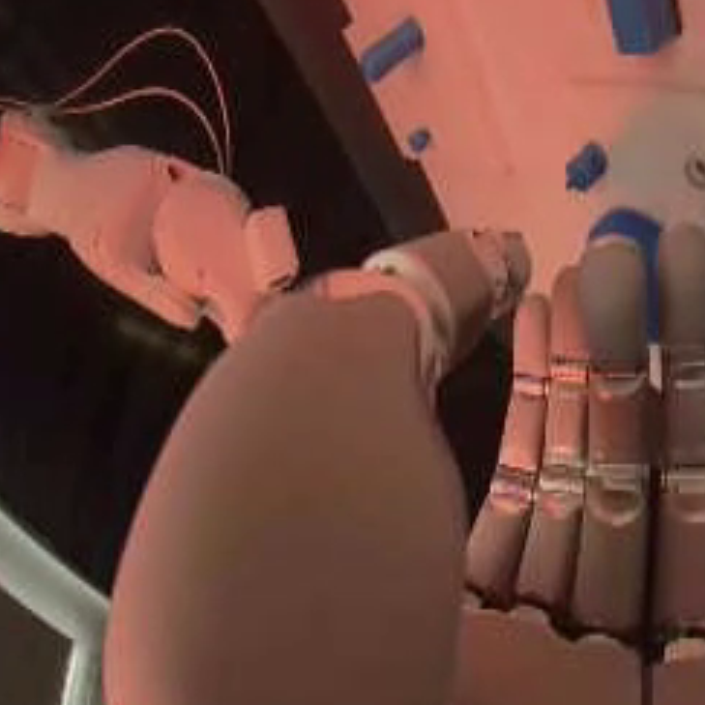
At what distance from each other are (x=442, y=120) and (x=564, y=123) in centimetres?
11.7

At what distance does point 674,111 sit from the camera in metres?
0.097

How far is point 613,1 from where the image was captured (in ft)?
0.240

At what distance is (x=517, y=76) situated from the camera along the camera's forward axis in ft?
0.541

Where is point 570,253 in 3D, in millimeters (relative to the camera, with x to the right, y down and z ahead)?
(137, -53, 220)

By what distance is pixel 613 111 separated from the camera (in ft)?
0.407

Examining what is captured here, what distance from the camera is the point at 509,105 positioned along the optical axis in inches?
7.39

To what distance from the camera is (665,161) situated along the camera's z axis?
112 mm

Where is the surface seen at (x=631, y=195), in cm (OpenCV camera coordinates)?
(12.3, -6.0, 14.2)

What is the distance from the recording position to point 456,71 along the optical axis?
20.5cm

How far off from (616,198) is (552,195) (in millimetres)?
52

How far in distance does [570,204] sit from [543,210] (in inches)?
1.18

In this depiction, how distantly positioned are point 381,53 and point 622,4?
0.483 feet

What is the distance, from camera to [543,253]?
0.824 ft

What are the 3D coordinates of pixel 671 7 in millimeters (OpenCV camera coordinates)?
(86, -83, 70)

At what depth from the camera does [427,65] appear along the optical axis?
227mm
